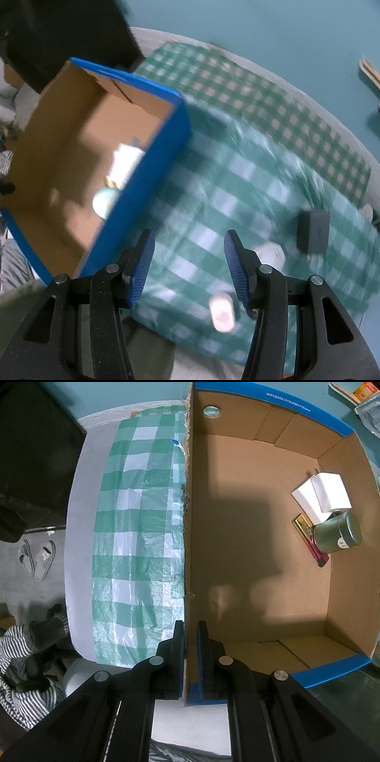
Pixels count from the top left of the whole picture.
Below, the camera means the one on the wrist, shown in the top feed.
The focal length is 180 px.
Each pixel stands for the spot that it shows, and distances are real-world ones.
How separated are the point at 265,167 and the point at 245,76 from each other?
548 mm

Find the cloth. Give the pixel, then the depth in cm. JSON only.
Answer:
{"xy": [225, 181], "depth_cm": 26.4}

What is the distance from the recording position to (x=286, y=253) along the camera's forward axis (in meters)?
0.247

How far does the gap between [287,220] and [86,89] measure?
0.424 metres

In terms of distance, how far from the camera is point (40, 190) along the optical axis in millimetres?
288

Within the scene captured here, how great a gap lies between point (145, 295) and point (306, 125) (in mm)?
746

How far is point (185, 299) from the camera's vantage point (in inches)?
10.17

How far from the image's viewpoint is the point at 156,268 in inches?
10.50

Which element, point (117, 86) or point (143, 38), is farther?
point (143, 38)

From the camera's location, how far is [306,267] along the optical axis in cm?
23.9

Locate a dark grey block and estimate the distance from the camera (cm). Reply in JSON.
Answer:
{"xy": [313, 231], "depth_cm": 20.9}

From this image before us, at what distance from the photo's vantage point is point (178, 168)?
0.894 ft

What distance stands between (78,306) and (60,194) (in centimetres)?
31.4

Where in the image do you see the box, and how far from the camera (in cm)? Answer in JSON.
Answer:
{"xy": [138, 181], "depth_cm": 19.4}

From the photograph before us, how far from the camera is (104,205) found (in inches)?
8.49

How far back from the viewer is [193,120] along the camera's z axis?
0.900 feet

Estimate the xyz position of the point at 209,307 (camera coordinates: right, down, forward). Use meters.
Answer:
(0.031, 0.180, 0.235)

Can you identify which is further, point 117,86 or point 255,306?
point 117,86

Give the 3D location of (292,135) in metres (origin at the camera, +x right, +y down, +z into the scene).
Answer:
(0.386, -0.206, 0.577)

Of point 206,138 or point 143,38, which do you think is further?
point 143,38
